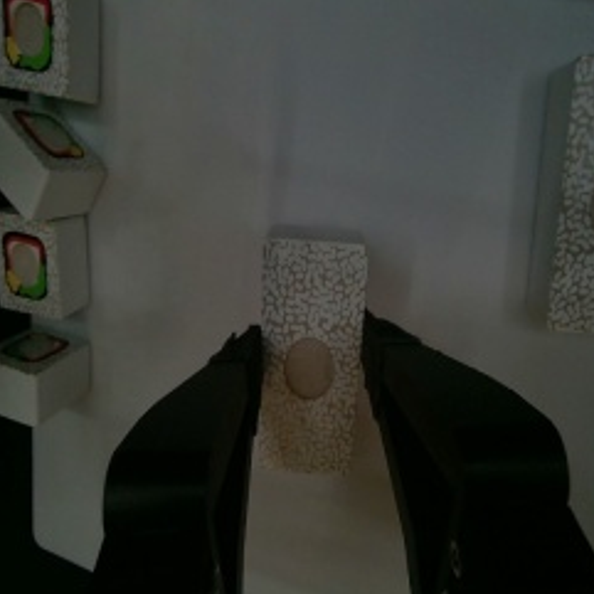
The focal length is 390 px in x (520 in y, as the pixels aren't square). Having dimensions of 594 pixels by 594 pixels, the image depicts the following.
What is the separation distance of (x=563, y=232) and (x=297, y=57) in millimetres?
122

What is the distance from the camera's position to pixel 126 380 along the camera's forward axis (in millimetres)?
223

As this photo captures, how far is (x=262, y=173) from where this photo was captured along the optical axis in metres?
0.185

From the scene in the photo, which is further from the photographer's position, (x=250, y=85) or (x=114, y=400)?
(x=114, y=400)

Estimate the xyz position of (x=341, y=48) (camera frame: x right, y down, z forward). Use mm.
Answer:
(20, -82, 169)

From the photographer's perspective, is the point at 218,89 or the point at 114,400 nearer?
the point at 218,89

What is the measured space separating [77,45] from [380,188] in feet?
0.475

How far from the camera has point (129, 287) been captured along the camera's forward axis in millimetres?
211

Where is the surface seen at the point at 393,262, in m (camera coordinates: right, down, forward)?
(0.045, -0.012, 0.181)

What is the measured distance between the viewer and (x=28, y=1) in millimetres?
161

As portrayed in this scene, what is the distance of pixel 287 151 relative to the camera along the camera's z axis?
0.595 feet

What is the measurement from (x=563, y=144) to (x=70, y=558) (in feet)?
1.091

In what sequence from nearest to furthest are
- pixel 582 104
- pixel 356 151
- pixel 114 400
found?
pixel 582 104 → pixel 356 151 → pixel 114 400

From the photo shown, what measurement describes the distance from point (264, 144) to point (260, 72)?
0.95 inches

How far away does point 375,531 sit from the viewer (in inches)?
8.38

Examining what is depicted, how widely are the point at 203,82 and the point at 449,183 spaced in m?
0.119

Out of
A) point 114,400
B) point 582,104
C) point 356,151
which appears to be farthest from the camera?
point 114,400

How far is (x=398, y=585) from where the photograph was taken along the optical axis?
217 mm

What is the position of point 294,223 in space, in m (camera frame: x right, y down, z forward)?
(-0.001, -0.027, 0.186)

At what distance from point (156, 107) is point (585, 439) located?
236 mm

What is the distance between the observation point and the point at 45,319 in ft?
0.732

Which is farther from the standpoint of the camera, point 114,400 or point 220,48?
point 114,400

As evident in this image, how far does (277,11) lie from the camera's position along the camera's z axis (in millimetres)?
172
